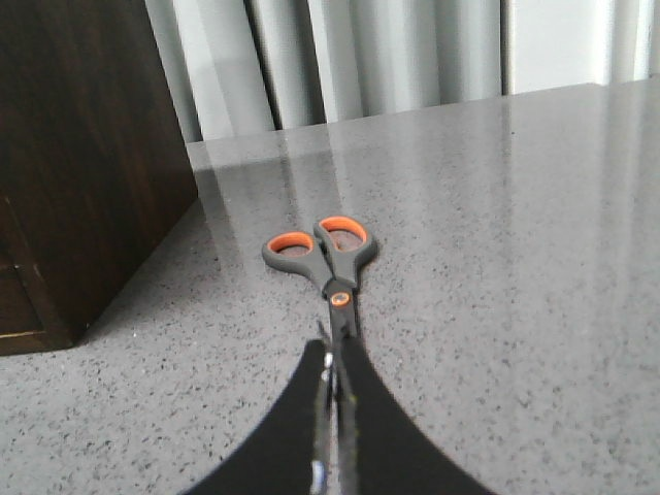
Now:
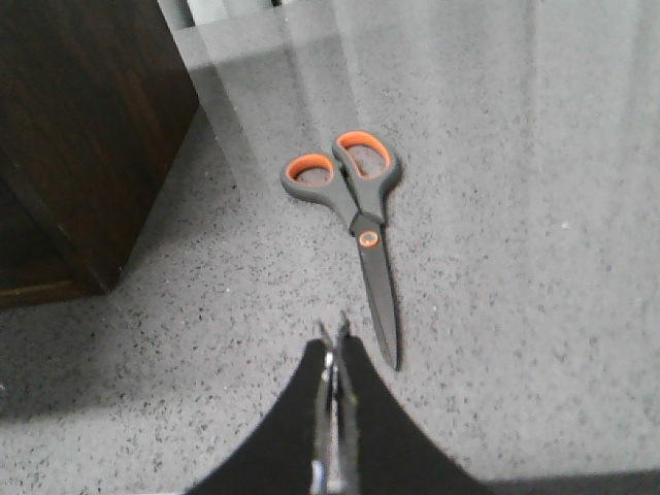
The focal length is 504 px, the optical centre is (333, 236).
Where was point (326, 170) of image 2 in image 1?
[306, 247]
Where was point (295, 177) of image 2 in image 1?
[276, 251]
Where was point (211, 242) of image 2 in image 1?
[186, 303]
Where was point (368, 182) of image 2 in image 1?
[344, 253]
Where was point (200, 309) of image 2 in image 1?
[163, 360]
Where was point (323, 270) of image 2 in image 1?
[293, 328]
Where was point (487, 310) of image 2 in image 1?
[452, 363]
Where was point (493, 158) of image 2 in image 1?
[463, 242]
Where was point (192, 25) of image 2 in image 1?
[200, 140]
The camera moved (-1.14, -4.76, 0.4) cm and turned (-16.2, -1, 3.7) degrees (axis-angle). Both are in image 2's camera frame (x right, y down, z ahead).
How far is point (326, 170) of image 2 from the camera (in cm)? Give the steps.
In image 1: (306, 247)
Lens distortion: small
Without the rotation = (306, 247) rotated by (16.2, 1, -3.7) degrees = (310, 103)
Parallax in y = 103 − 170 = -67 px
Pixels from centre = 103 − 236 = -133 px
Depth = (focal length × move down − pixels from centre × move ahead) ÷ parallax = (504 × (-4.76) − (-133) × 0.4) ÷ (-67) = (-2399.04 − (-53.2)) ÷ (-67) = -2345.84 ÷ (-67) = 35.0 cm
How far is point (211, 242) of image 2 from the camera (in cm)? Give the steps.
In image 1: (186, 303)
Lens distortion: small
Without the rotation = (186, 303) rotated by (16.2, 1, -3.7) degrees = (196, 169)
Parallax in y = 169 − 242 = -73 px
Pixels from centre = 169 − 236 = -67 px
Depth = (focal length × move down − pixels from centre × move ahead) ÷ parallax = (504 × (-4.76) − (-67) × 0.4) ÷ (-73) = (-2399.04 − (-26.8)) ÷ (-73) = -2372.24 ÷ (-73) = 32.5 cm
